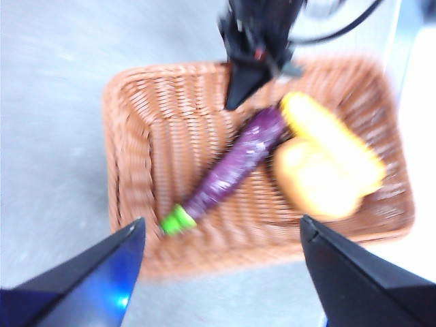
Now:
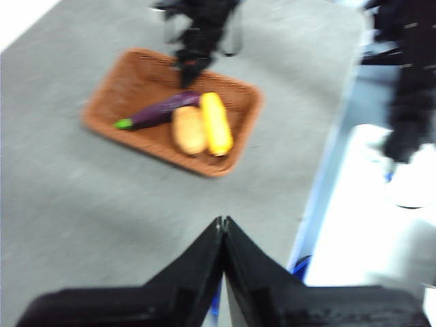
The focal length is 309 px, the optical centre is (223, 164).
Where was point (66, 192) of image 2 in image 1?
[70, 175]
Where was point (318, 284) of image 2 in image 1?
[385, 251]
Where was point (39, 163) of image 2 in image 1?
[32, 143]
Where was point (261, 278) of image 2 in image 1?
on the gripper
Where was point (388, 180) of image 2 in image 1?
out of view
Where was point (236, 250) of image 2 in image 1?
on the gripper
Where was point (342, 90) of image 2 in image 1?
out of view
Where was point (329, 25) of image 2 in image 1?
out of view
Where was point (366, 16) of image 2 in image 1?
out of view
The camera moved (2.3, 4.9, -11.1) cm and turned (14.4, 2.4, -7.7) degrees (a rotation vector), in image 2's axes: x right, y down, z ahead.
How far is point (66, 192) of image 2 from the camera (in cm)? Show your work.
Match in image 1: (70, 175)
Lens distortion: small
Corrected for the turn = (70, 175) rotated by (-14.4, -2.4, 7.7) degrees = (43, 233)
Disparity in y = 233 − 192 = 41 px
Pixels from centre = 233 − 164 = 69 px
Depth = (focal length × move down − pixels from centre × move ahead) ÷ disparity = (309 × 4.9 − 69 × (-11.1)) ÷ 41 = (1514.1 − (-765.9)) ÷ 41 = 2280 ÷ 41 = 55.6 cm
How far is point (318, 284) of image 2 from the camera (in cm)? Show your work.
Match in image 1: (385, 251)
Lens distortion: small
Corrected for the turn = (385, 251) rotated by (-14.4, -2.4, 7.7) degrees = (367, 363)
Disparity in y = 363 − 284 = 79 px
Pixels from centre = 363 − 164 = 199 px
Depth = (focal length × move down − pixels from centre × move ahead) ÷ disparity = (309 × 4.9 − 199 × (-11.1)) ÷ 79 = (1514.1 − (-2208.9)) ÷ 79 = 3723 ÷ 79 = 47.1 cm
